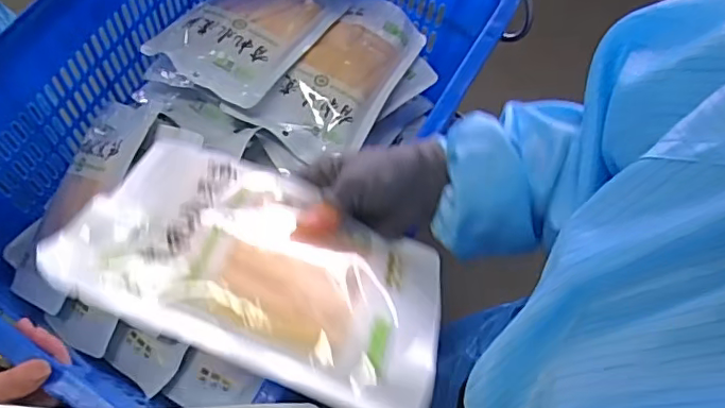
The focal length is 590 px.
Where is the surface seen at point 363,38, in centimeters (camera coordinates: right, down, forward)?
(-0.1, -20.8, 74.6)

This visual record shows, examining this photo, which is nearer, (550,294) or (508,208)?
(550,294)

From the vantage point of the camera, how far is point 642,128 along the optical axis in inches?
13.04

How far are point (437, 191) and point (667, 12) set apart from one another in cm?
17.9

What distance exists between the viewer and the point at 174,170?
44.6 centimetres

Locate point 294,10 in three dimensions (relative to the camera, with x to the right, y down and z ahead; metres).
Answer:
(-0.088, -0.247, 0.743)

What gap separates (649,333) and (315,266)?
212 mm

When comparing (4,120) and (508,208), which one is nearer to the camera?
(508,208)

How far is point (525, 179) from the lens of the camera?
0.422 m

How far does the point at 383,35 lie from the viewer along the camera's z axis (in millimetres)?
760

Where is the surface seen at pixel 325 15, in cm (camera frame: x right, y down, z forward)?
(-4.9, -24.0, 74.8)

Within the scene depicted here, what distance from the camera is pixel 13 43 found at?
572 mm

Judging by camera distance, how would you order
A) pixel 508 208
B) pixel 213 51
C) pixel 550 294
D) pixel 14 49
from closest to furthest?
pixel 550 294, pixel 508 208, pixel 14 49, pixel 213 51

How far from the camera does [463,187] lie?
413 millimetres

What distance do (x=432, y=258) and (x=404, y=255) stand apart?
0.087 feet

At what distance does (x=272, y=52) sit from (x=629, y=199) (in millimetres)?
501

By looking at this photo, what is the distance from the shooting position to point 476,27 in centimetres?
75.3

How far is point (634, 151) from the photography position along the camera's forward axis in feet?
1.106

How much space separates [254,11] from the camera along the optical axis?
72.0cm

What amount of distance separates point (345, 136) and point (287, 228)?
280 mm

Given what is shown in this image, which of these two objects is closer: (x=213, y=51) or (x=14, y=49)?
(x=14, y=49)

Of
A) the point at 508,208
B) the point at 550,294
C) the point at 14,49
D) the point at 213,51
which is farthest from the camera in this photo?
the point at 213,51

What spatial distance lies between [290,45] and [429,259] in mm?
359
